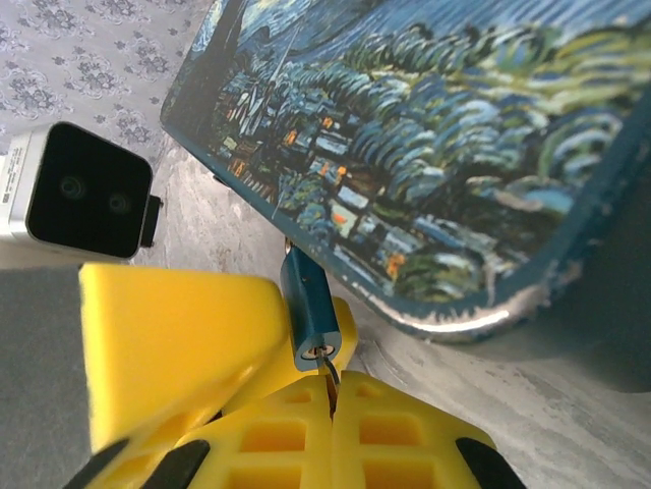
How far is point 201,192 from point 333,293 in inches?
9.35

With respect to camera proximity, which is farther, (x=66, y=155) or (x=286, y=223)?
(x=66, y=155)

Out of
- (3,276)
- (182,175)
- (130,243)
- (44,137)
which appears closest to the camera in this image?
(3,276)

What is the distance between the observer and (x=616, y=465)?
9.6 cm

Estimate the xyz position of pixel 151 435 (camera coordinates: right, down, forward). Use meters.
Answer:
(-0.033, 0.036, 0.074)

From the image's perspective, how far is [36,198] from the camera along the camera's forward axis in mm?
125

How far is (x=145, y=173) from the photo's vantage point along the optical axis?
0.16 m

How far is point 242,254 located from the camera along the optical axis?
0.928 ft

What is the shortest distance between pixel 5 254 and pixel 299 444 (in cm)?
12.3

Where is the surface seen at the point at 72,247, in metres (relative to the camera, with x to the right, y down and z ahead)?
(-0.088, 0.001, 0.136)

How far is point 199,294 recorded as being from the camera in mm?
81

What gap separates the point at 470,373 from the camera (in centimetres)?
13.0

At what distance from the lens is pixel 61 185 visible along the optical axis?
5.17 inches

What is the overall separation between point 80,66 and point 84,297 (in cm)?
63.7

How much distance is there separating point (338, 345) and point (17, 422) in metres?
0.07

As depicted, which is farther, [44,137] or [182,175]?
[182,175]

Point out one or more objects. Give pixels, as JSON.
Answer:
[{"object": "box", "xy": [457, 153]}]

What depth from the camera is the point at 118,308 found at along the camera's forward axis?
7.4 cm
